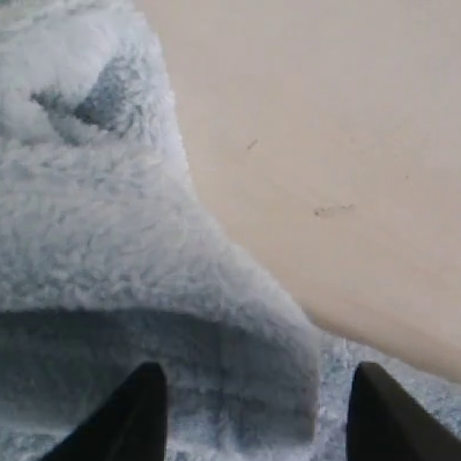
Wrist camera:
Vertical offset of the towel near x=46, y=231 w.r.t. gripper axis, gripper frame. (in centimeters) Use a full sentence.

In the gripper's frame, the towel near x=46, y=231 sits relative to its pointing line, up or down, at 4.2 cm up.

Is the towel near x=46, y=231 found on the right side of the jaws from the camera's view? (yes/no)

No

